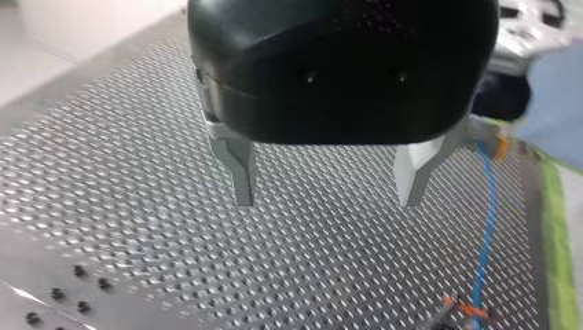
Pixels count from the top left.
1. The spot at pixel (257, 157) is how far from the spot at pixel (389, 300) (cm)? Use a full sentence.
The spot at pixel (257, 157) lies at a distance from the spot at pixel (389, 300) of about 28.1 centimetres.
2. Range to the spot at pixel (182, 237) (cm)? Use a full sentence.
The z-distance from the camera to the spot at pixel (182, 237) is 49.7 centimetres.
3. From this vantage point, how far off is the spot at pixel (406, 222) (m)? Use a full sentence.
The spot at pixel (406, 222) is at a depth of 0.617 metres.
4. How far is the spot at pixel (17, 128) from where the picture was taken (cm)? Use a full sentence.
The depth of the spot at pixel (17, 128) is 55.5 centimetres.
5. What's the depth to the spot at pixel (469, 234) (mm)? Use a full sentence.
The distance between the lens and the spot at pixel (469, 234) is 631 millimetres.
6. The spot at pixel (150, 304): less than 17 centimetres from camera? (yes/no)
no
